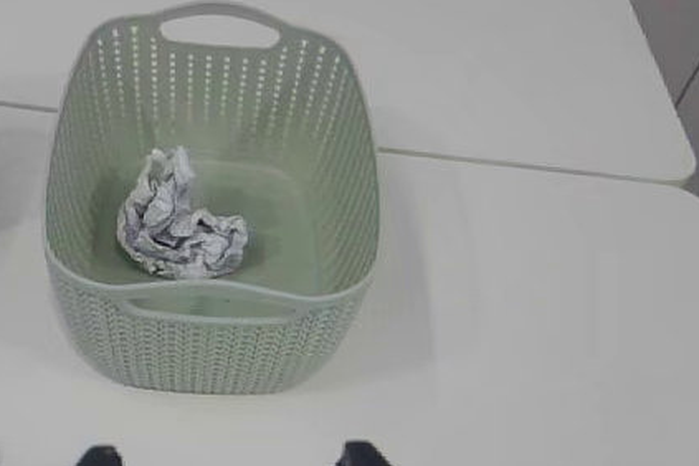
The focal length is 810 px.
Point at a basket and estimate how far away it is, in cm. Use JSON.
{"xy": [271, 121], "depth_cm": 50.1}
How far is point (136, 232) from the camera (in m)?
0.433
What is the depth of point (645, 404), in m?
0.420
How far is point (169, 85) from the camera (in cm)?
48.8
